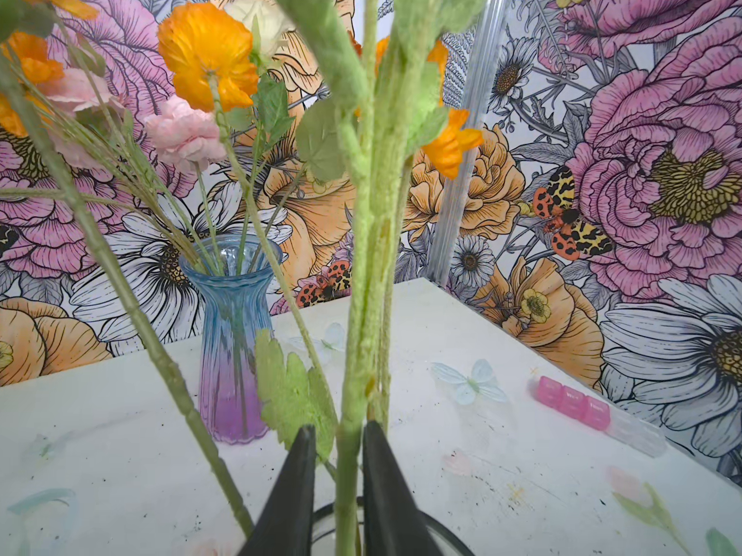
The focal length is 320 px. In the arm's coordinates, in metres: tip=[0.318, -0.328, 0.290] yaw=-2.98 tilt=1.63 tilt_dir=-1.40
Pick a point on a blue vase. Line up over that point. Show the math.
Blue vase: at (236, 314)
Going straight down, the gripper lands at: (337, 445)
Error right in the picture ≈ -0.095 m
Error up in the picture ≈ 0.215 m
Picture right, in the arm's axes = (cos(yaw), sin(yaw)) = (cos(-2.98), sin(-2.98)) = (-0.987, -0.161)
Picture up, in the arm's axes = (-sin(yaw), cos(yaw)) = (0.161, -0.987)
Move = error right * picture right + error up * picture up = -0.095 * (-0.987, -0.161) + 0.215 * (0.161, -0.987) = (0.128, -0.197) m
New position = tip + move = (0.318, -0.328) + (0.128, -0.197) = (0.446, -0.525) m
Length of the move = sqrt(0.128^2 + (-0.197)^2) = 0.235 m
Lined up to begin with (within 0.02 m)? 0.235 >= 0.02, so no
